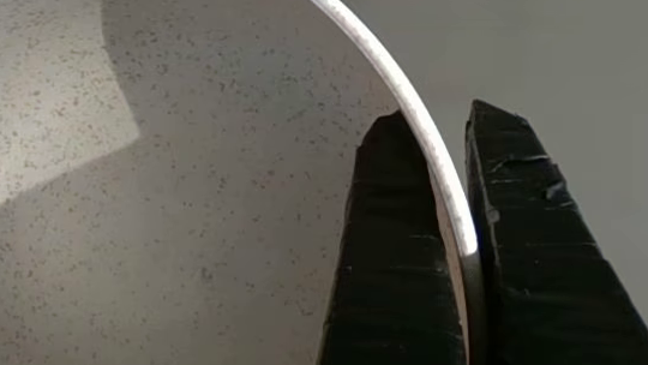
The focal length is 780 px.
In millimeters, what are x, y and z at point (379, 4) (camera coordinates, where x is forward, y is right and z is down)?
(240, 17, -55)

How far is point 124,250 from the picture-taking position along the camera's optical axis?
0.579 feet

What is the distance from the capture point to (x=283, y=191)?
160 millimetres

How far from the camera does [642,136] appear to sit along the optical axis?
0.765ft

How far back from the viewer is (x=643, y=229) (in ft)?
0.832

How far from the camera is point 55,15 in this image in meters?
0.154

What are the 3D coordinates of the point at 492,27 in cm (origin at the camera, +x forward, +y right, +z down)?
(23.0, 5.0, -4.7)

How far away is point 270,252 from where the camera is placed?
16.5cm

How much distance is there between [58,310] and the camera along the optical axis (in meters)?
0.179

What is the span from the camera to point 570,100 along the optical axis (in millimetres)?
235

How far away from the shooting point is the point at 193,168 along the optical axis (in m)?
0.167

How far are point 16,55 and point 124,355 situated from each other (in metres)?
0.068

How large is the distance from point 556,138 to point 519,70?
0.027m

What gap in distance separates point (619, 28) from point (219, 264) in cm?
13.1

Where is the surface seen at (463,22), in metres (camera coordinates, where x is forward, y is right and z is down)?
(0.232, 0.042, -0.048)
